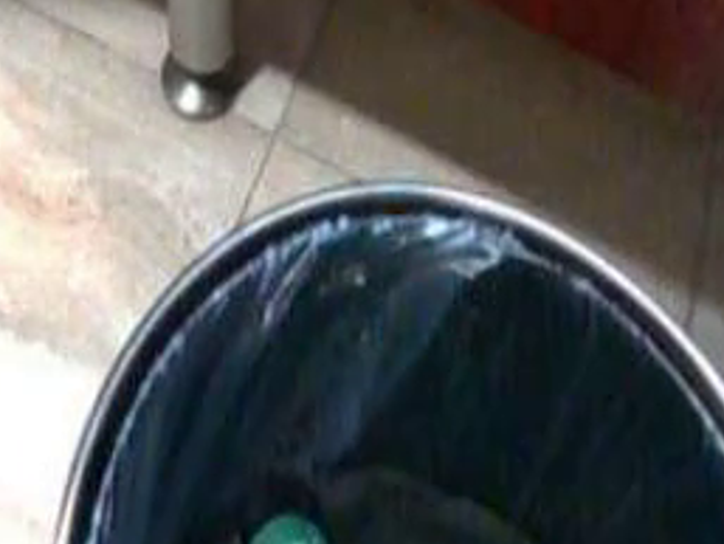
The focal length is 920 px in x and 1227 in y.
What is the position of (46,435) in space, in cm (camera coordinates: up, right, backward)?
(-7.4, -19.1, -53.3)

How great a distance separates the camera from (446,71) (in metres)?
0.711

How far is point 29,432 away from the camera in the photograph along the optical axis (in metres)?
0.532

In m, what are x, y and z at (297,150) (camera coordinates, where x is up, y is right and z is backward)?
(0.063, -0.048, -0.657)

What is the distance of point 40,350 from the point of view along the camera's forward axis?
0.555 m

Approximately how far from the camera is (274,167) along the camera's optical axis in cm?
64.7

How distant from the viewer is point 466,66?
2.352 ft

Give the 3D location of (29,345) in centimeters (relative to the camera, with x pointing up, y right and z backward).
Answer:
(-3.4, -20.9, -55.5)

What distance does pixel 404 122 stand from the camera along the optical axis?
2.249 ft

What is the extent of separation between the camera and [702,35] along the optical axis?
0.447m

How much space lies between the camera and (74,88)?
640 mm

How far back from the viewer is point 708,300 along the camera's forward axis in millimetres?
679
